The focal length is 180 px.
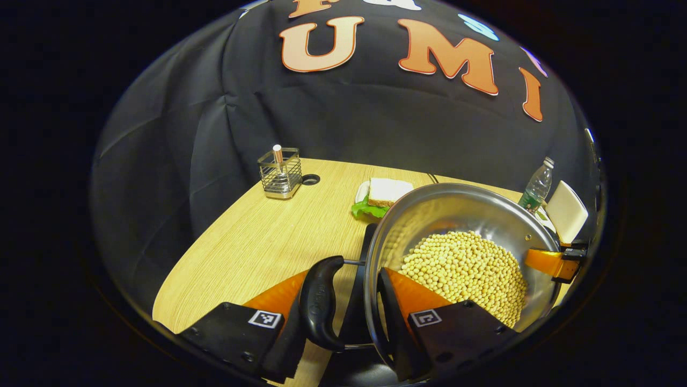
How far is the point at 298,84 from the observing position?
43.2 centimetres

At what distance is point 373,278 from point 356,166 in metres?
0.485

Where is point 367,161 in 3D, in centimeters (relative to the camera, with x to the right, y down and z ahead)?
(8.4, -12.4, 56.7)

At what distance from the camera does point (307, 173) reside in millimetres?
496

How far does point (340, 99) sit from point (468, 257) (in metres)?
0.528

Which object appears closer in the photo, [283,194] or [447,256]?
[447,256]

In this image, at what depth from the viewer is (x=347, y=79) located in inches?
15.55

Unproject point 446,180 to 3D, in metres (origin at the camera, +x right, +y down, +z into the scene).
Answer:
(0.356, -0.052, 0.508)

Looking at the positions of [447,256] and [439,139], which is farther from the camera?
[439,139]

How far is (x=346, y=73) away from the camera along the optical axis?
382 millimetres

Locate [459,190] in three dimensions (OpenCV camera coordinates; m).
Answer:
(0.137, -0.005, 0.167)

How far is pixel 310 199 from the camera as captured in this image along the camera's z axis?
0.396 m

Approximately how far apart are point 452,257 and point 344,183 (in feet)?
1.141

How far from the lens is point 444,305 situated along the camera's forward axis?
2.40 inches

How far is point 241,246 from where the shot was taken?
0.865 ft

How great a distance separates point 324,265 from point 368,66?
1.748 feet

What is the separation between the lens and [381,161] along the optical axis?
55.4 cm

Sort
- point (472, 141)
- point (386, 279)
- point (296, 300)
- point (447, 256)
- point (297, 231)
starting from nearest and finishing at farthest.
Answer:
point (296, 300) → point (386, 279) → point (447, 256) → point (297, 231) → point (472, 141)

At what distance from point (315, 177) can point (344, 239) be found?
0.812 feet

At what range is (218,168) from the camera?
531 mm

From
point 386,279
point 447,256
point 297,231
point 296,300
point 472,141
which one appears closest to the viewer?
point 296,300

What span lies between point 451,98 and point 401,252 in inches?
19.50

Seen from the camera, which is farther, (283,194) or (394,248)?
(283,194)
